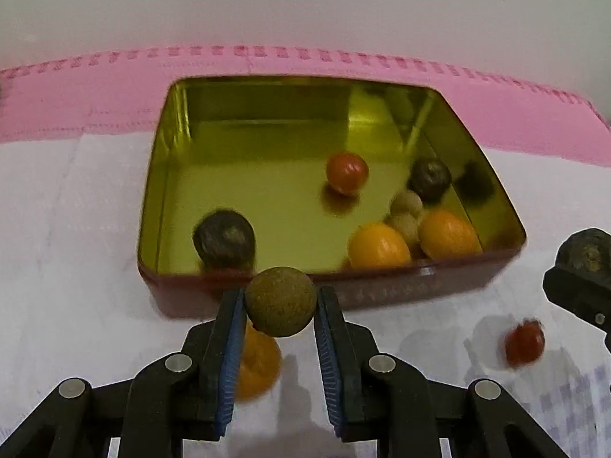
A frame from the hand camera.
### If the robot grabbed the small round brown fruit located at (281, 297) when it meant to grab the orange located at (377, 245), did it err to the left or right?
Left

### If the robot exchanged the positions of the small round brown fruit located at (281, 297) and the orange located at (377, 245), would the small round brown fruit located at (281, 297) appear on the left or right of the orange located at (377, 245)?
Right

### If you set aside whichever of the small round brown fruit located at (281, 297) and the red tomato located at (348, 170) is farther from the camera, is the small round brown fruit located at (281, 297) what remains?
Yes

